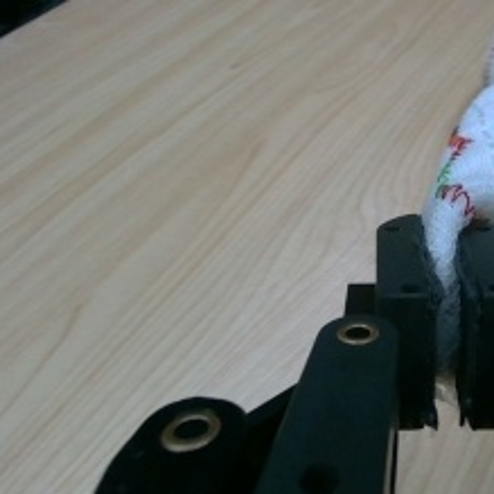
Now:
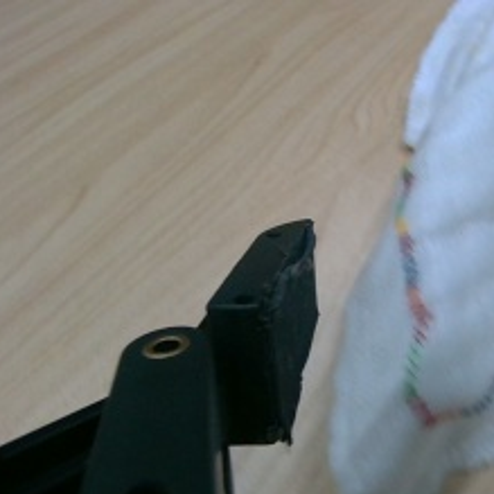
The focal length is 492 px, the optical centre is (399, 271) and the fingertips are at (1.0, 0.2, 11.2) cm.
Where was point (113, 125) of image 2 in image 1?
[106, 233]
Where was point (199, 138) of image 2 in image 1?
[197, 244]
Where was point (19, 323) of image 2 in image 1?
[7, 480]
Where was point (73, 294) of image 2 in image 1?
[66, 439]
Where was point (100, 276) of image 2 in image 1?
[95, 416]
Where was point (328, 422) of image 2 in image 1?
out of view
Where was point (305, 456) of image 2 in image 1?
out of view
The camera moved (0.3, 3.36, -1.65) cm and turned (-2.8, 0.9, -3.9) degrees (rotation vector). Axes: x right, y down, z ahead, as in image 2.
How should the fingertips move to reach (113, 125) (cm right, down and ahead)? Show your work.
Match in image 1: (106, 233)
Lens distortion: small
With the camera's turn undone = (106, 233) rotated by (2.8, -0.9, 3.9) degrees = (98, 188)
Shift in y = 188 − 125 = 63 px
Pixels from centre = 188 − 271 = -83 px
Depth = (focal length × move down − pixels from centre × move ahead) / shift = (492 × 3.36 − (-83) × (-1.65)) / 63 = (1653.12 − 136.95) / 63 = 1516.17 / 63 = 24.1 cm
Right of the camera ≈ -14.2 cm
Down from the camera ≈ -7.2 cm
Offset = (right, down, depth) − fingertips = (-14.2, -7.2, 24.1) − (1.0, 0.2, 11.2) = (-15.2, -7.4, 12.9) cm
Between the fingers? no
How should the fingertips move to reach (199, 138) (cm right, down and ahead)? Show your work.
Match in image 1: (197, 244)
Lens distortion: small
With the camera's turn undone = (197, 244) rotated by (2.8, -0.9, 3.9) degrees = (190, 205)
Shift in y = 205 − 138 = 67 px
Pixels from centre = 205 − 271 = -66 px
Depth = (focal length × move down − pixels from centre × move ahead) / shift = (492 × 3.36 − (-66) × (-1.65)) / 67 = (1653.12 − 108.9) / 67 = 1544.22 / 67 = 23.0 cm
Right of the camera = (x − centre x) × depth / focal length = (199 − 399) × 23.0 / 492 = -9.3 cm
Down from the camera = (y − centre y) × depth / focal length = (138 − 271) × 23.0 / 492 = -6.2 cm
Offset = (right, down, depth) − fingertips = (-9.3, -6.2, 23.0) − (1.0, 0.2, 11.2) = (-10.3, -6.4, 11.8) cm
Between the fingers? no
